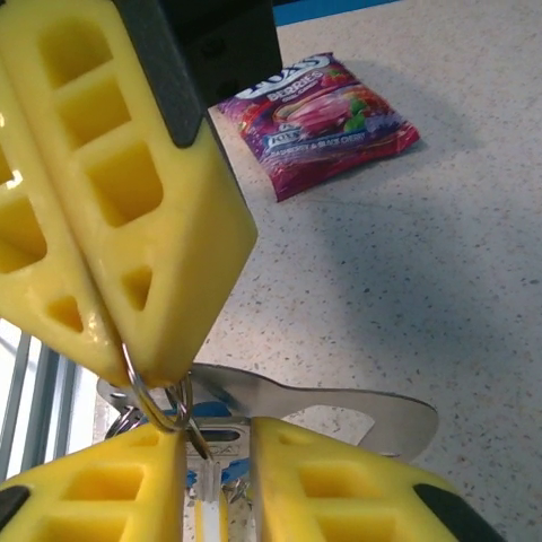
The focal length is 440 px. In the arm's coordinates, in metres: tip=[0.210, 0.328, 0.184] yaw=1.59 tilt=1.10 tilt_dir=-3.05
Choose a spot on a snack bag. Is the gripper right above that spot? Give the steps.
Snack bag: pixel (312, 121)
Where the gripper would land: (218, 439)
Error right in the image ≈ 0.063 m
Error up in the image ≈ 0.294 m
Image right, in the arm's axes = (cos(yaw), sin(yaw)) = (cos(1.59), sin(1.59)) = (-0.019, 1.000)
Image up, in the arm's axes = (-sin(yaw), cos(yaw)) = (-1.000, -0.019)
Move = error right · image right + error up · image up = 0.063 · (-0.019, 1.000) + 0.294 · (-1.000, -0.019) = (-0.295, 0.057) m
New position = tip + move = (0.210, 0.328) + (-0.295, 0.057) = (-0.085, 0.385) m
Length of the move = √((-0.295)² + 0.057²) = 0.300 m
Lined up (within 0.02 m)? 0.300 ≥ 0.02, so no
